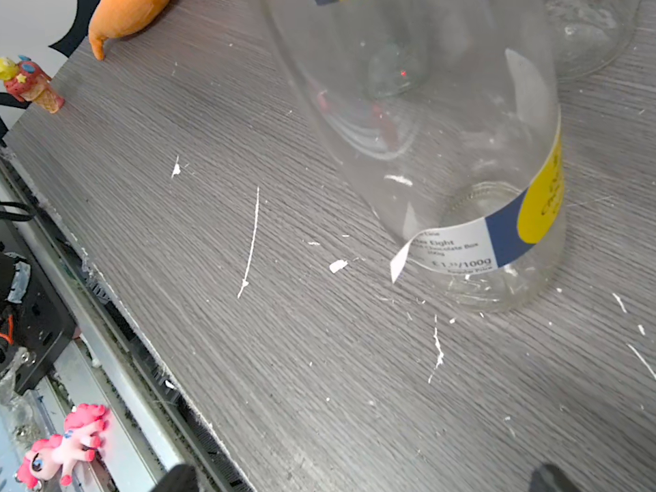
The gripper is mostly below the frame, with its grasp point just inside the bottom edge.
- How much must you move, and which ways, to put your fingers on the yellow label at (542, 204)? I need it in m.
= 0.057 right, 0.024 up, 0.079 forward
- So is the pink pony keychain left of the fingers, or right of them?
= left
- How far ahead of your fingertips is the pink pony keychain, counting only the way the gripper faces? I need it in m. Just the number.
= 0.130
